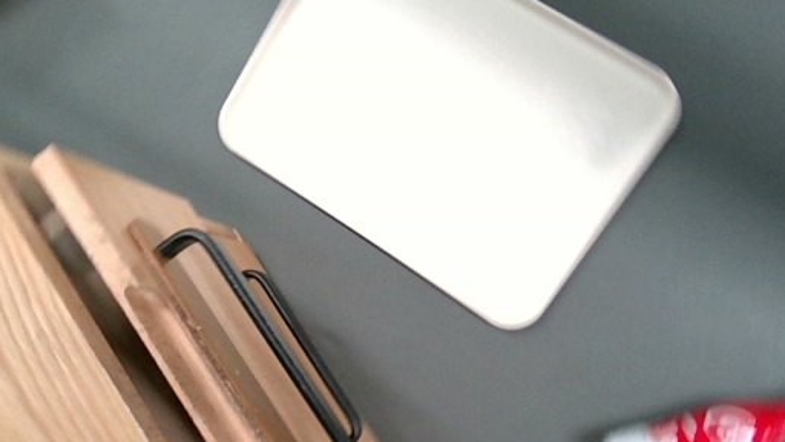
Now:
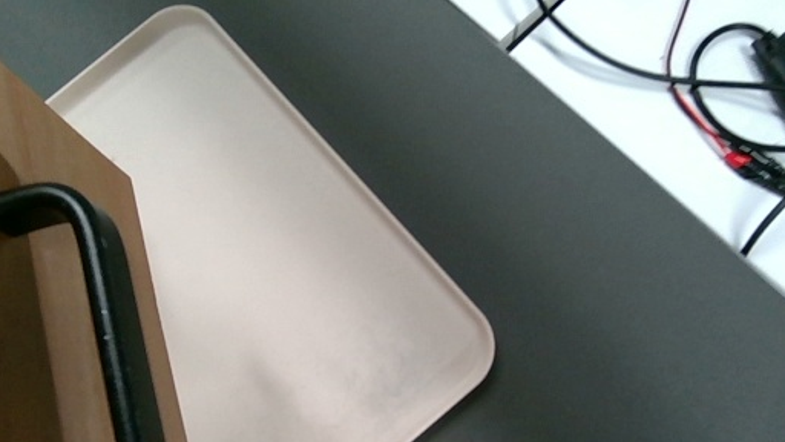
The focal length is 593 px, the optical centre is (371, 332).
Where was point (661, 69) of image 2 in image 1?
out of view
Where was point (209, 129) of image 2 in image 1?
[398, 1]
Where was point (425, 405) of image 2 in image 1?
[629, 158]
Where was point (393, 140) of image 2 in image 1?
out of view
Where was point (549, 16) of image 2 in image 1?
out of view
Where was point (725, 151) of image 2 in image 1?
out of view
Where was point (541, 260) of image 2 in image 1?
[693, 21]
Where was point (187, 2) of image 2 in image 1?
out of view
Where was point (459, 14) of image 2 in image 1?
out of view
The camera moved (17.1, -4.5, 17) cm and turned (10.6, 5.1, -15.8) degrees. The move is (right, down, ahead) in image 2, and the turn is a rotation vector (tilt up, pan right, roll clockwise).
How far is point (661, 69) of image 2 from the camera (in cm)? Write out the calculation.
Same point in image 1: out of view, so can't triangulate
Depth: about 44.7 cm
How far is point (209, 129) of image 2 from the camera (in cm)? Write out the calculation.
Same point in image 1: (398, 1)
Lens distortion: small
With the camera's turn undone = (398, 1) rotated by (-10.6, -5.1, 15.8) degrees = (413, 144)
Shift in x = 413 - 209 = 204 px
Pixels from centre = 413 - 371 = 42 px
Depth = (focal length * move right - pixels from centre * move ahead) / shift = (593 * 17.1 - 42 * 17) / 204 = (10140.3 - 714) / 204 = 9426.3 / 204 = 46.2 cm
